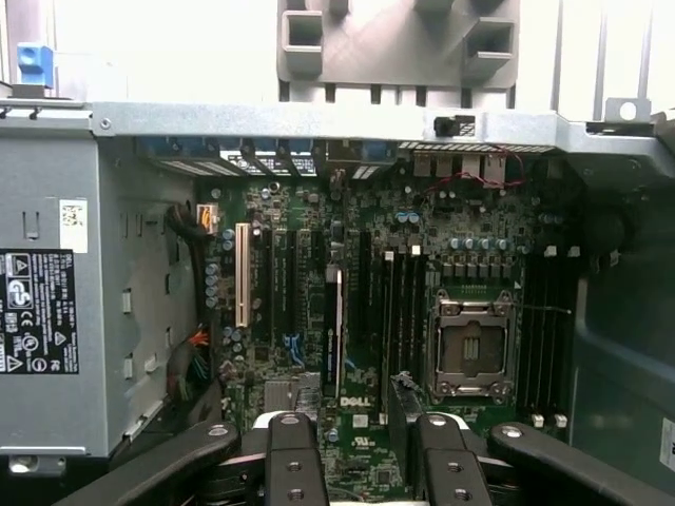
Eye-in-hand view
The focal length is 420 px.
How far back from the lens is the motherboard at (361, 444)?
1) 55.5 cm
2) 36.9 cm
2) 36.9 cm

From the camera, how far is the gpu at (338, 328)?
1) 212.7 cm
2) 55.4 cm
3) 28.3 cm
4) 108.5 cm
3) 28.3 cm

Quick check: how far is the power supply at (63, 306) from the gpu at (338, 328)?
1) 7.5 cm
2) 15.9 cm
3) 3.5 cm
2) 15.9 cm

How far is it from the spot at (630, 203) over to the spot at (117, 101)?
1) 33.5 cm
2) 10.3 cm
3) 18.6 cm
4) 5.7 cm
1) 33.5 cm

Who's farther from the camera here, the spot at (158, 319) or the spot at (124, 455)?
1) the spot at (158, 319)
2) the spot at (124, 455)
1) the spot at (158, 319)

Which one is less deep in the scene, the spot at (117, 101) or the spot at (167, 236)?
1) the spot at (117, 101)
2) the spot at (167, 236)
1) the spot at (117, 101)

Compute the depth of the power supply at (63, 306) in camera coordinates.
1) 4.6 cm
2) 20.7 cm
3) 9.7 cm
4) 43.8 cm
2) 20.7 cm

